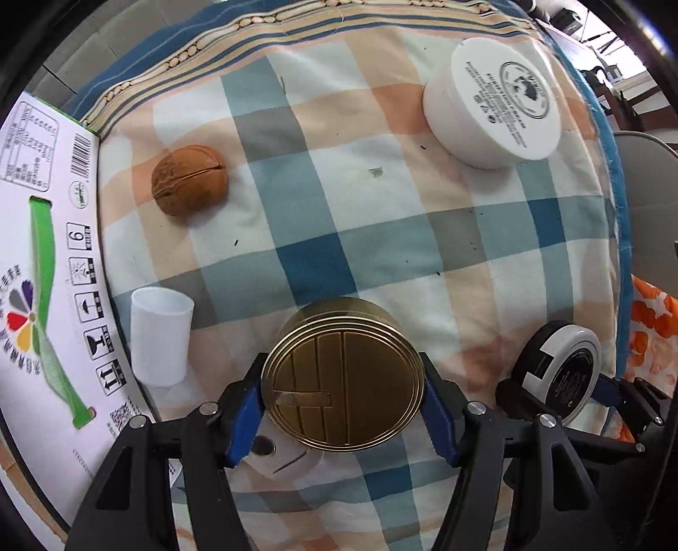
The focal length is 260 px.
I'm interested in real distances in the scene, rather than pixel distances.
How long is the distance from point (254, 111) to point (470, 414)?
6.25 inches

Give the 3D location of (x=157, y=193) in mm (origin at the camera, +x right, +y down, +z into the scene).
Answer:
(-89, -47, 97)

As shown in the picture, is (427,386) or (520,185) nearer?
(427,386)

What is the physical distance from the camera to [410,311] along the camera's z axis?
0.127 meters

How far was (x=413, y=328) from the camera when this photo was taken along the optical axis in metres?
0.128

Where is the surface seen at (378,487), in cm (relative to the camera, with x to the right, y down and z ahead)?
(2.6, 13.8, 14.1)

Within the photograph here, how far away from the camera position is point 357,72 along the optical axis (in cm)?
10.1

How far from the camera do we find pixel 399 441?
0.134m

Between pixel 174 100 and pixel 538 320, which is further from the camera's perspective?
pixel 538 320

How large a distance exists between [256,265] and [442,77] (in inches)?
5.12

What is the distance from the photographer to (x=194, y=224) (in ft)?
0.374

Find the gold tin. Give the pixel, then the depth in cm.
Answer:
(343, 385), 9.4 cm

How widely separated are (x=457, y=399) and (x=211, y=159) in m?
0.143

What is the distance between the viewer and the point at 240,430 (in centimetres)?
6.8

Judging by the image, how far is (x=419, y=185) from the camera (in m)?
0.117

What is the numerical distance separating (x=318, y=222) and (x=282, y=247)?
0.067 feet

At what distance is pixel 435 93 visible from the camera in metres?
0.093
